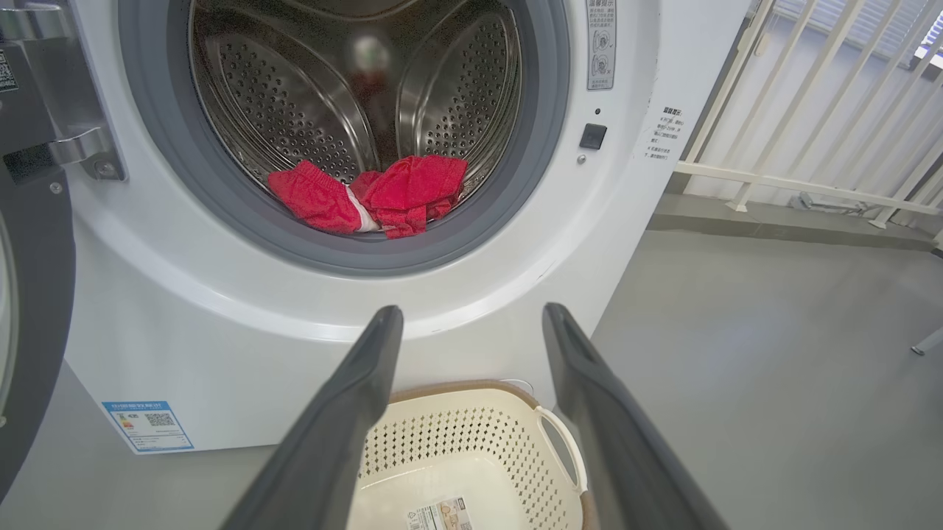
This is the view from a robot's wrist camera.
The real-world length of the red garment at (407, 196) comes to approximately 0.111 meters.
Width-wise, the red garment at (407, 196) comes in at 0.076 meters.
Between the warning sticker at (145, 420) and the washing machine, the nearer to the camera turns out to be the washing machine.
